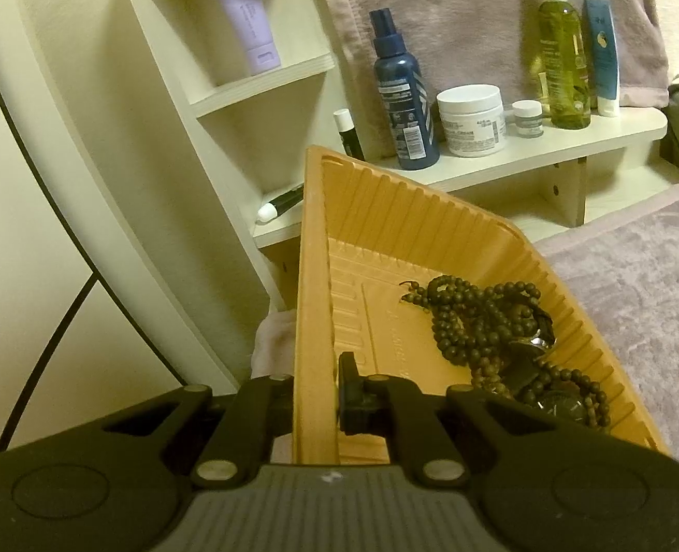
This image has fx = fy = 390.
Looking at point (537,222) and point (524,251), what sits nearer the lens is point (524,251).
Of point (162,448) and point (33,51), the one sitting further away is point (33,51).
Of point (465,296) and point (132,147), the lower depth value goes to point (465,296).
The depth of point (479,358) is 9.3 inches.
